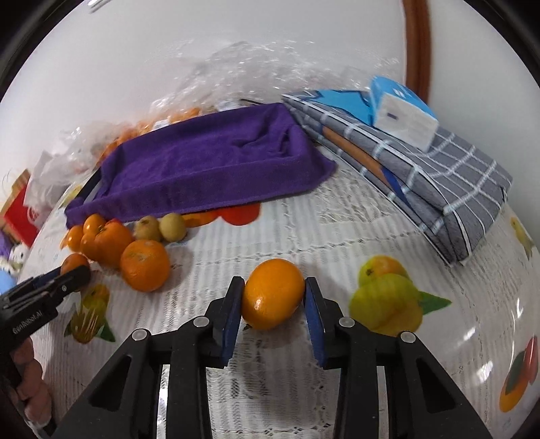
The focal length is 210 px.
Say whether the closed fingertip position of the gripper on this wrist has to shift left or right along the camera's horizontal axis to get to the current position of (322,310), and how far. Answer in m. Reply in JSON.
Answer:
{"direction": "right", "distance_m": 0.020}

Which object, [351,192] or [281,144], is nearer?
[351,192]

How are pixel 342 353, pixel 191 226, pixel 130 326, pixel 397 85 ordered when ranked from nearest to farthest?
1. pixel 342 353
2. pixel 130 326
3. pixel 191 226
4. pixel 397 85

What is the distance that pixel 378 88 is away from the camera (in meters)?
0.217

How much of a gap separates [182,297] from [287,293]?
3.22 inches

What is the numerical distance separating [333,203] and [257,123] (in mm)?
197

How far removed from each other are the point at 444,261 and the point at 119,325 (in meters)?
0.264

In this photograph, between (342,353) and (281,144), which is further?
(281,144)

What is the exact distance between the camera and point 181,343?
0.196 feet

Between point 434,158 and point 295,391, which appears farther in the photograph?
point 434,158

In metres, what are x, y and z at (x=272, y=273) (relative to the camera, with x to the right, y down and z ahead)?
(-0.001, 0.023, 0.107)

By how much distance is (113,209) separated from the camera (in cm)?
17.9

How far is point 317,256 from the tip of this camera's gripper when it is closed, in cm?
3.8

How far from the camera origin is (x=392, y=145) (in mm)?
159

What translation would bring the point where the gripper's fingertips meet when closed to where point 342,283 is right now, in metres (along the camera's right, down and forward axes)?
(0.044, -0.001, 0.000)

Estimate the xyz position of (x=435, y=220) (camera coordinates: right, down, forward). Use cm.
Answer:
(12.6, -0.7, 12.6)

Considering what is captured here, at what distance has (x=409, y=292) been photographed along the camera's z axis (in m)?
0.115

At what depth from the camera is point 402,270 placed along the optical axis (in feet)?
0.419

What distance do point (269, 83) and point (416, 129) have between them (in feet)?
1.041

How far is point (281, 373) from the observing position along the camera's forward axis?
0.093 metres

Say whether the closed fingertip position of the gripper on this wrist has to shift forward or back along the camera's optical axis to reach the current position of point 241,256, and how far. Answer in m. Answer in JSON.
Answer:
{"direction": "forward", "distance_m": 0.025}

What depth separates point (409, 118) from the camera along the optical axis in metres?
0.195

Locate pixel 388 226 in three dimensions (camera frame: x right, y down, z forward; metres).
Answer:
(0.096, -0.003, 0.156)

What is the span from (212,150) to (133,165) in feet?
0.547

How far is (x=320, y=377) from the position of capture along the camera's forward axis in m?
0.089

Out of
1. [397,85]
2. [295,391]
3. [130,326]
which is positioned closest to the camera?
[295,391]

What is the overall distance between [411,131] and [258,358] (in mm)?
297
